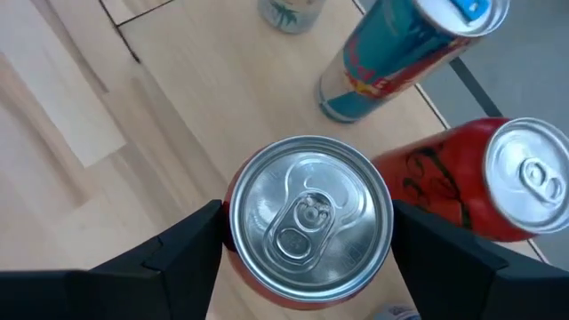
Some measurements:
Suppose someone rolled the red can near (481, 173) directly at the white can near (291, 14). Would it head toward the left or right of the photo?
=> left
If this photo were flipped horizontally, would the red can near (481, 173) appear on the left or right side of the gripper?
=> left
